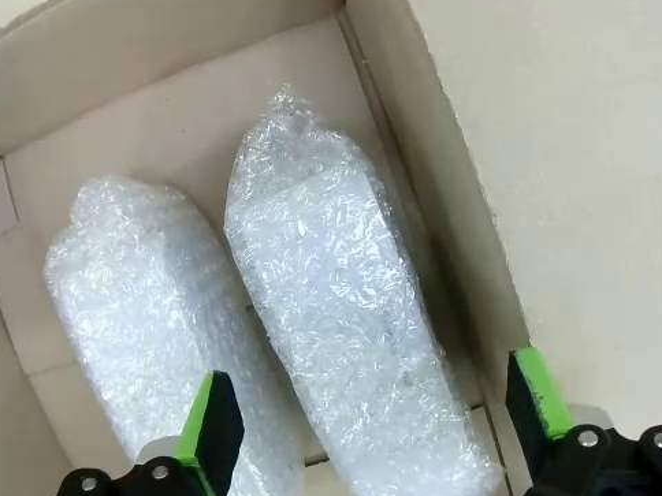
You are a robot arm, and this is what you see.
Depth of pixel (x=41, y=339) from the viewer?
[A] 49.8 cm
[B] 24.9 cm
B
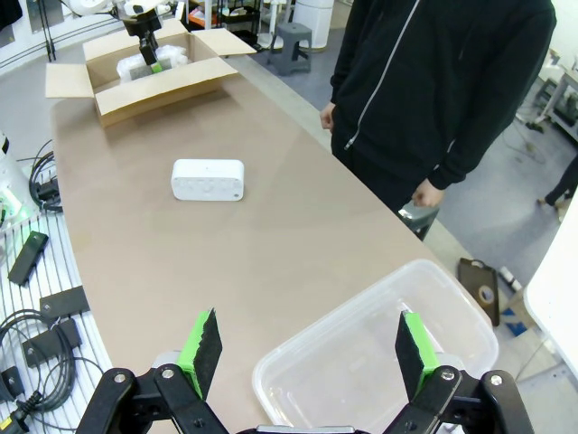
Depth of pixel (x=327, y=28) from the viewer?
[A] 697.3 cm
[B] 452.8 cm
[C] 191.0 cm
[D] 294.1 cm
D
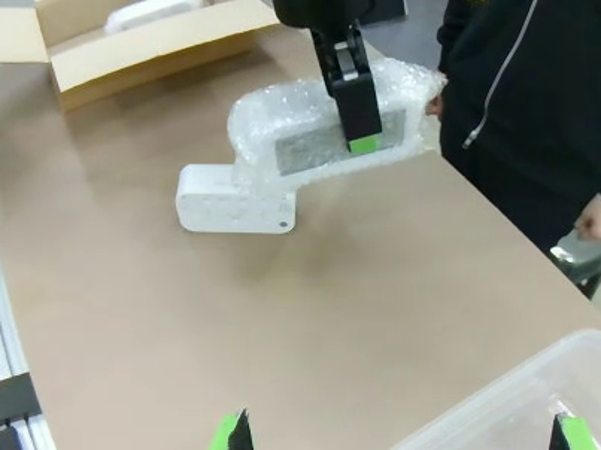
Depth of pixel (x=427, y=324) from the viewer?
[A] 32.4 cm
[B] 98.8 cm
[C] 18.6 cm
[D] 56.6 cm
D
